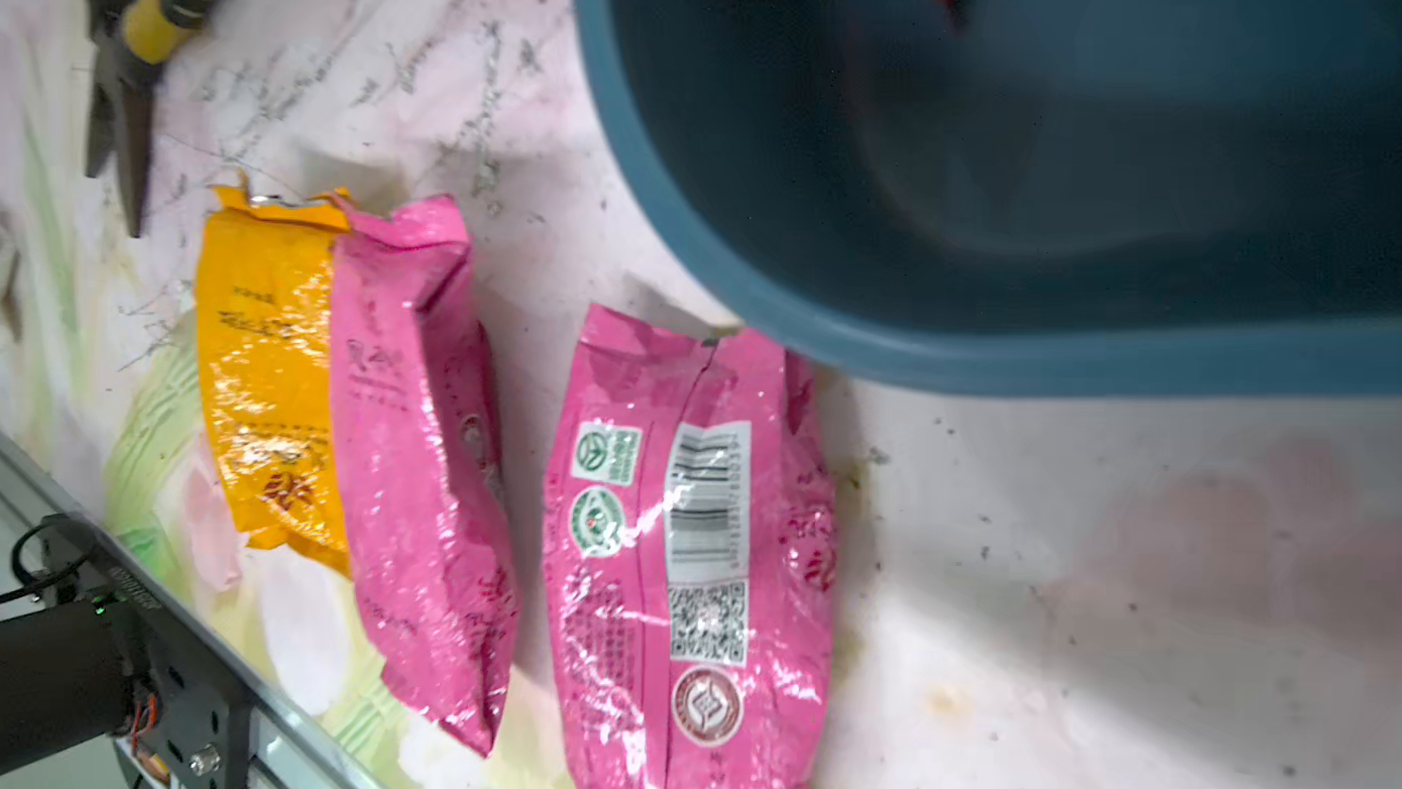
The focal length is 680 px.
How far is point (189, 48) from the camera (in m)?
0.250
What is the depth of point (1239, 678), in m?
0.114
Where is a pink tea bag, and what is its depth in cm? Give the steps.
Location: (689, 491)
Edge pixels: (548, 595), (830, 611)
Apparent size = sqrt((830 - 548)**2 + (611 - 595)**2) = 282 px
Actual size ~ 6.1 cm
Distance from the camera = focal length * actual size / apparent size = 680 * 6.1 / 282 = 14.7 cm
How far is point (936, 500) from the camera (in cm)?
13.5
